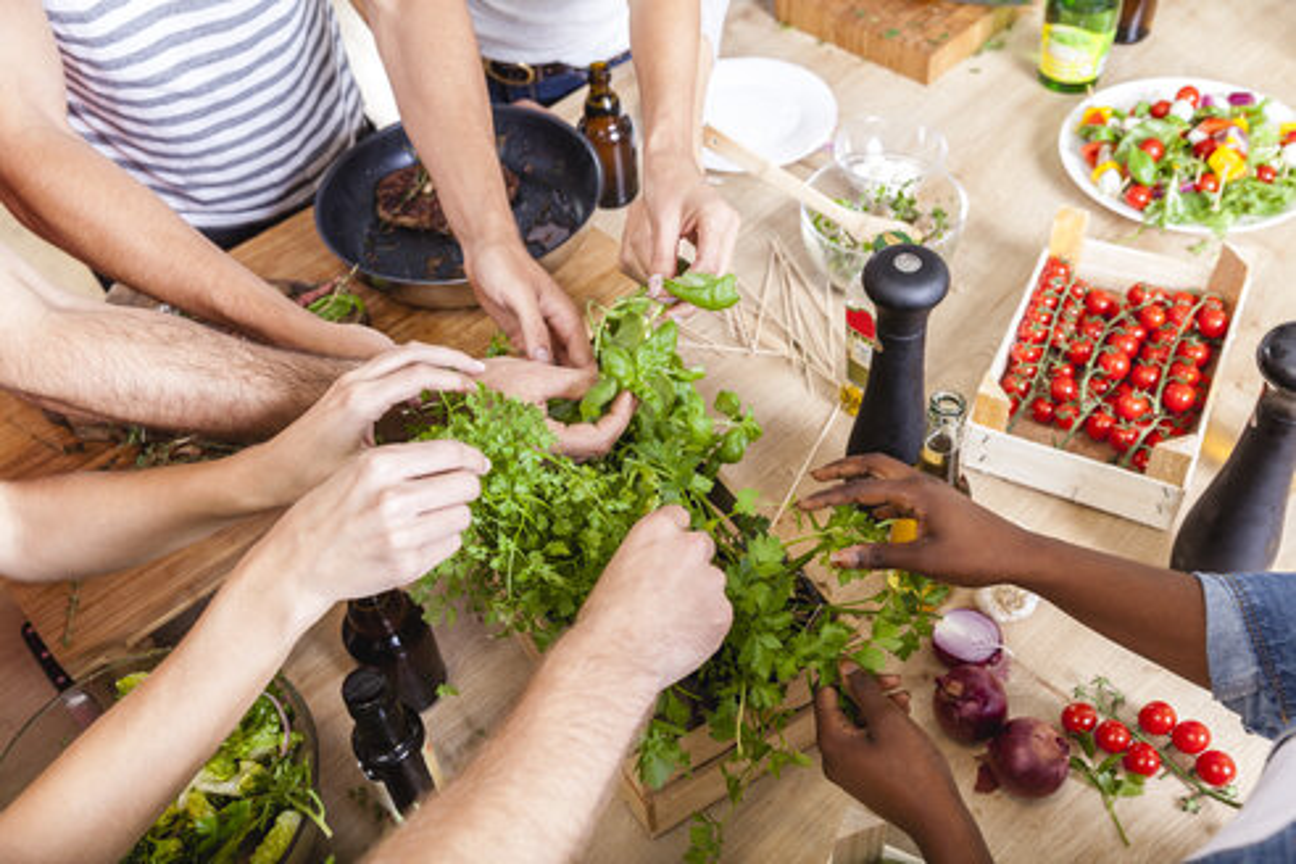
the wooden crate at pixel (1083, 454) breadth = 0.2 metres.
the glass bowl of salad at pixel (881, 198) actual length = 0.2 metres.
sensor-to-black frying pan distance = 1.4 metres.
